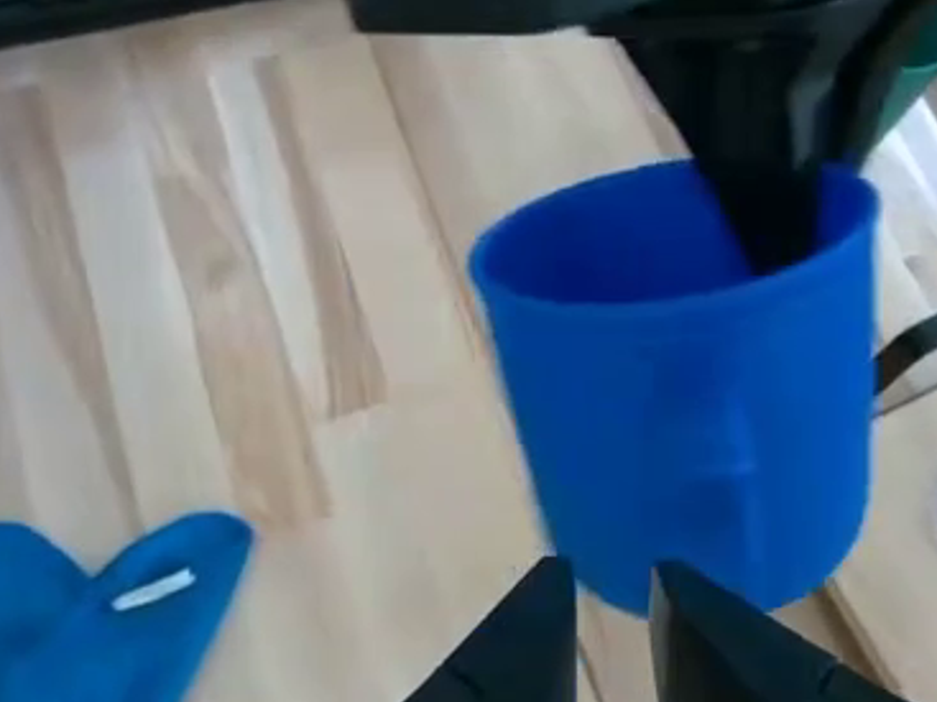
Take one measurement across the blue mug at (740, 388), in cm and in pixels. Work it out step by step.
Physical size ≈ 7.4 cm
Edge pixels: (507, 385), (875, 391)
Size in pixels = √((875 − 507)² + (391 − 385)²) = 368 px
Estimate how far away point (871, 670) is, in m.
0.399
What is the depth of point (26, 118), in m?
0.466
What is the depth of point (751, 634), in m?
0.083
